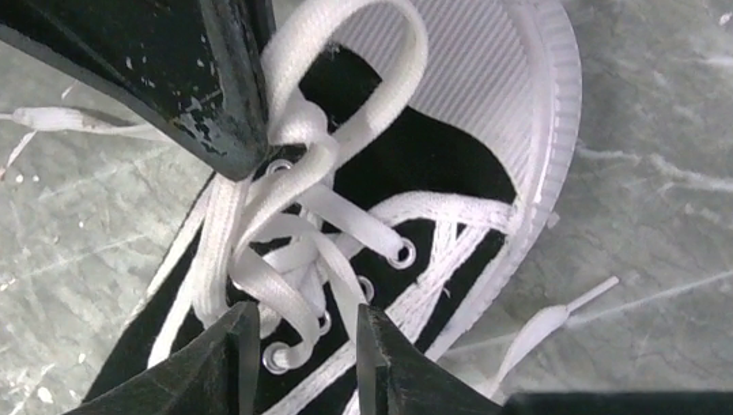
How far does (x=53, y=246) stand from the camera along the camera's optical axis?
0.798 ft

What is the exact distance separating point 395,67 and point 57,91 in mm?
175

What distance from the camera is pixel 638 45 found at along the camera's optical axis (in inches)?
7.42

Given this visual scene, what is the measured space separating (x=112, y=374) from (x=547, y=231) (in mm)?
143

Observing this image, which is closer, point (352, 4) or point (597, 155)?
point (352, 4)

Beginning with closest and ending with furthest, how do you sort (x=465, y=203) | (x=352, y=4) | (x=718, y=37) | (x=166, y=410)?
(x=166, y=410) → (x=352, y=4) → (x=465, y=203) → (x=718, y=37)

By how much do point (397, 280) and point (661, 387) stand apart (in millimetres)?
99

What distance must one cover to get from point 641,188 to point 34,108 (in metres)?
0.233

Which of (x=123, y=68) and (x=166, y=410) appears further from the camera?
(x=123, y=68)

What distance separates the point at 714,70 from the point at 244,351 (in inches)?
6.30

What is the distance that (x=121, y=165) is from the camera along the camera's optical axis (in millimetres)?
233

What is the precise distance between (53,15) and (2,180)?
17.5 cm

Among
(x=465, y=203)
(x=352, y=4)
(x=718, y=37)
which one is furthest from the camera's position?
(x=718, y=37)

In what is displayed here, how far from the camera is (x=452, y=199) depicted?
161 mm

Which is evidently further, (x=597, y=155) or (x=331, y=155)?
(x=597, y=155)

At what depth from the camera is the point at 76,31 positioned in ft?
0.353

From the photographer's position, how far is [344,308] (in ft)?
0.535

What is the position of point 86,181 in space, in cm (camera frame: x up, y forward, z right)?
(1.1, 23.7, -11.6)

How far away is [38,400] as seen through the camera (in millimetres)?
251

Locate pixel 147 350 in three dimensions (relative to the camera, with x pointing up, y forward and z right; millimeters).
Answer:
(-40, 159, -62)

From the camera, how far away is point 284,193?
0.129 meters

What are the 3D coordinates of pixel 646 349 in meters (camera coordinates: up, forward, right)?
(-0.046, 0.193, 0.090)

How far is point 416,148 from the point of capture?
16.5cm
